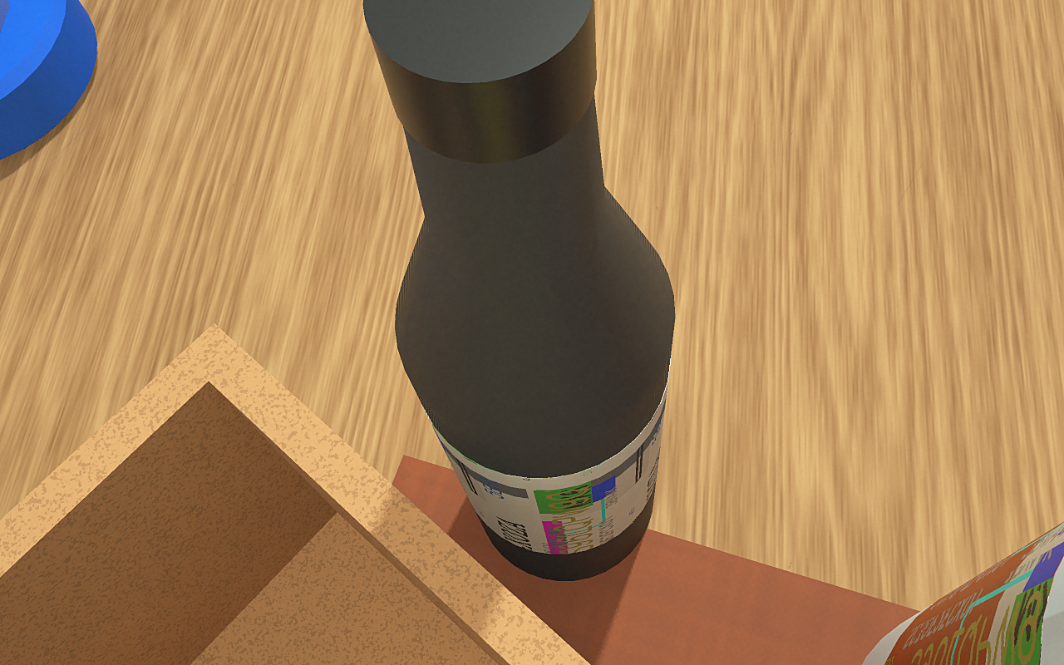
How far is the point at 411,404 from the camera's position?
13.97 inches

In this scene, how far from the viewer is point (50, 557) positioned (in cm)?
22.5

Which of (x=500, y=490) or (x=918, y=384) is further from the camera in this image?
(x=918, y=384)

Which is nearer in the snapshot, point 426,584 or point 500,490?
point 426,584

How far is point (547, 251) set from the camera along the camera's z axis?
0.160 metres

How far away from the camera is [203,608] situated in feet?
0.988

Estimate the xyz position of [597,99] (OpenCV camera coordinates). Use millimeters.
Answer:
(27, -95, 406)

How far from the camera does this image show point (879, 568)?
31.8 cm

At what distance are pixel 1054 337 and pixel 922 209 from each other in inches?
2.56

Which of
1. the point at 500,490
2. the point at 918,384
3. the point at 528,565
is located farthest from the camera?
the point at 918,384

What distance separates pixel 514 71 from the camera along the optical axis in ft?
0.399

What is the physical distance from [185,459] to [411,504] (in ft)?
0.217

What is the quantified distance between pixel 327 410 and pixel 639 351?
0.189 metres

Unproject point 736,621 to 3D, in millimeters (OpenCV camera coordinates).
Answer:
(65, 91, 314)

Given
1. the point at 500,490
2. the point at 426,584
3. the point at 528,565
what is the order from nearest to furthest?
the point at 426,584
the point at 500,490
the point at 528,565

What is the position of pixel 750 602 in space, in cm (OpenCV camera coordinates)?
(7.0, 8.6, 31.6)

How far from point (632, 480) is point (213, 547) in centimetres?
12.3

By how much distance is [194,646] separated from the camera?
0.312 metres

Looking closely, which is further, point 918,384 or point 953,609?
point 918,384

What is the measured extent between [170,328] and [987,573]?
290mm

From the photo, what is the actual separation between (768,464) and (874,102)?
0.158m

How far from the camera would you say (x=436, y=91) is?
124 mm

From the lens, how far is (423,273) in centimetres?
18.3
